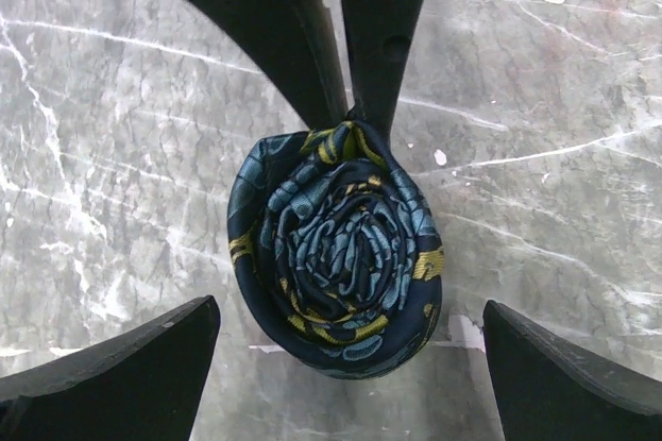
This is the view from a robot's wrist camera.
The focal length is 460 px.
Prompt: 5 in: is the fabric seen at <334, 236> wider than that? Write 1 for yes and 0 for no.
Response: 0

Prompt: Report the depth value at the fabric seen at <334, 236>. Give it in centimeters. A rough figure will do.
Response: 15 cm

